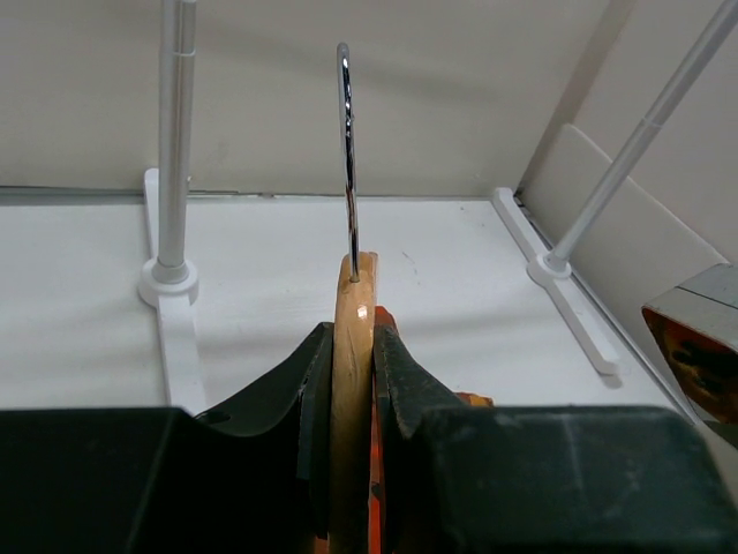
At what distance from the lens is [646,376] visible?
0.591 m

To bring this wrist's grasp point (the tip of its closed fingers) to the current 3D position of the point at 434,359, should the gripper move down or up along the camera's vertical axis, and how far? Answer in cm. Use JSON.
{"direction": "down", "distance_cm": 7.0}

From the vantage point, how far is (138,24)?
1.512ft

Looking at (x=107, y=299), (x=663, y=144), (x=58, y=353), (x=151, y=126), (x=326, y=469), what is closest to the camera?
(x=326, y=469)

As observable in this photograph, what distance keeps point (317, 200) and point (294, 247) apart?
11.3 cm

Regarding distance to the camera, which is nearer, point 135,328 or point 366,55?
point 135,328

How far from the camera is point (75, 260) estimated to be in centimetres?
48.1

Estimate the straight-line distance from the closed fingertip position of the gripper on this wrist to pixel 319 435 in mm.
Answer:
58

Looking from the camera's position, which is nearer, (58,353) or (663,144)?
(58,353)

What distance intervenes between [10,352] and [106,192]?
9.58 inches

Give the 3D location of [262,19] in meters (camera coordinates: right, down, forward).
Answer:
(-0.122, -0.294, 0.497)

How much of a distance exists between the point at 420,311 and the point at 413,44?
0.343m

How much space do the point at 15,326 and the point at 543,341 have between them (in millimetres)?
582

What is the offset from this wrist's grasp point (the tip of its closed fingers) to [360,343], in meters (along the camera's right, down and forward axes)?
(0.003, 0.000, -0.024)

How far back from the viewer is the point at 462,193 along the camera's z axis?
2.663ft

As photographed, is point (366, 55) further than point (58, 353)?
Yes

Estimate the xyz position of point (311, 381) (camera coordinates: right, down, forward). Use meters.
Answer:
(-0.013, 0.020, 0.094)

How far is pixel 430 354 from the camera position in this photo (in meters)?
0.521

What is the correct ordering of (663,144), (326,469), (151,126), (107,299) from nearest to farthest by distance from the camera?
(326,469)
(107,299)
(151,126)
(663,144)

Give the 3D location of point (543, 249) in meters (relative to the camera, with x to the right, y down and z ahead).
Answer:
(0.264, -0.052, 0.693)

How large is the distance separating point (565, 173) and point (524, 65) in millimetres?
202

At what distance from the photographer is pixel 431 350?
52.6 centimetres

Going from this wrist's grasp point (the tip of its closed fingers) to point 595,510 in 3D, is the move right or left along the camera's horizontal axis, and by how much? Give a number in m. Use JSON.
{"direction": "right", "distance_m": 0.020}

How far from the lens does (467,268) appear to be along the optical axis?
64.5 centimetres

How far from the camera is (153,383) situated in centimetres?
41.2

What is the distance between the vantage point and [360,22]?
53.7 cm

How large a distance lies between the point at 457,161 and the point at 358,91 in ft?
0.743
